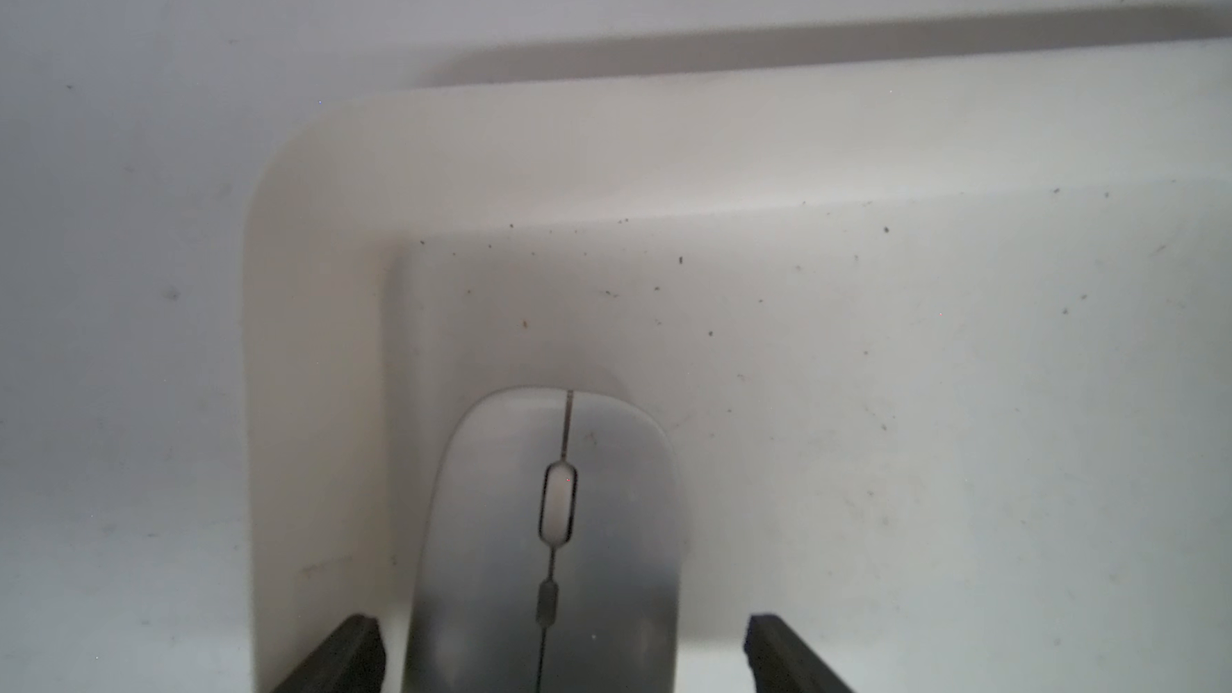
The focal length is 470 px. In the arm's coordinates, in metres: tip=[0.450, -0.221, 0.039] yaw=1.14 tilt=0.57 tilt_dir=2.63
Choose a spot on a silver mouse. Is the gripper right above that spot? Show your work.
Silver mouse: pixel (544, 577)
Spot straight below the gripper: (567, 630)
Gap right in the image ≈ -0.005 m
Gap up in the image ≈ 0.010 m
Image right, in the arm's axes = (cos(yaw), sin(yaw)) = (cos(1.14), sin(1.14)) = (0.418, 0.909)
Image up, in the arm's axes = (-sin(yaw), cos(yaw)) = (-0.909, 0.418)
Move = gap right × image right + gap up × image up = -0.005 × (0.418, 0.909) + 0.010 × (-0.909, 0.418) = (-0.011, 0.000) m
New position = tip + move = (0.450, -0.221) + (-0.011, 0.000) = (0.439, -0.221) m
Distance to move = √((-0.011)² + 0.000²) = 0.011 m
Lined up (within 0.02 m)? 0.011 < 0.02, so yes
